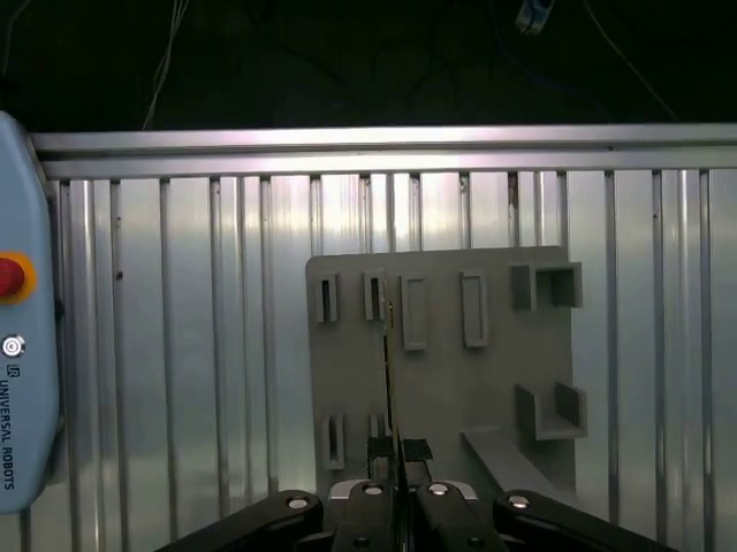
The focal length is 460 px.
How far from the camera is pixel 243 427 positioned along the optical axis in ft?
1.195

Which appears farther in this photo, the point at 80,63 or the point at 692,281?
the point at 80,63

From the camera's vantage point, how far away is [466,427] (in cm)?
36.0

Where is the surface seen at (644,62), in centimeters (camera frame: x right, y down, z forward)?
(74.0, -58.7, 120.1)

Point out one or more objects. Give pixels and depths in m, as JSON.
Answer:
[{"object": "grey tray", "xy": [461, 391], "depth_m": 0.360}]

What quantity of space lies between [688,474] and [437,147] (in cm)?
33.8

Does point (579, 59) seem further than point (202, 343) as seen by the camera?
Yes

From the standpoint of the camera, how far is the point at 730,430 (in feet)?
1.216

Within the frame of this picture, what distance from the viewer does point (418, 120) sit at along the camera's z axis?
118.3 centimetres

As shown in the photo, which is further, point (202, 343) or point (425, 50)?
point (425, 50)

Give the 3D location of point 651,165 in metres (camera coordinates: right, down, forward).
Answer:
(0.232, -0.096, 0.368)

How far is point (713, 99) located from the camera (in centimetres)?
119.8

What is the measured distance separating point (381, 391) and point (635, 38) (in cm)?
132.6

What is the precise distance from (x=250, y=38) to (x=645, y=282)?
1.161m

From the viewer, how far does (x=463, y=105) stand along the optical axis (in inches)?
46.61

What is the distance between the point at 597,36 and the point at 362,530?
145.1 centimetres

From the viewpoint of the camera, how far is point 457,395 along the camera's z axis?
360 millimetres

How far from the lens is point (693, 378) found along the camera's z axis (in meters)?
0.370
